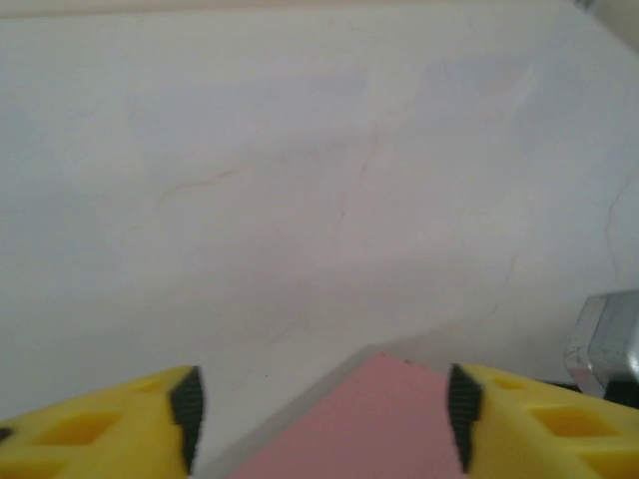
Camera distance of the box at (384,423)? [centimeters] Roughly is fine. About 27 centimeters
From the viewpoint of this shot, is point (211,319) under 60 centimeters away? Yes
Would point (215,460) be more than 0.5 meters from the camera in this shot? No
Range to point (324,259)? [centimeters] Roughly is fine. About 34 centimeters
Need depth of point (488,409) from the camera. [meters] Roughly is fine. About 0.07 meters
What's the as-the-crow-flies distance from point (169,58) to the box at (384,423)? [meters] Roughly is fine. About 0.45 meters
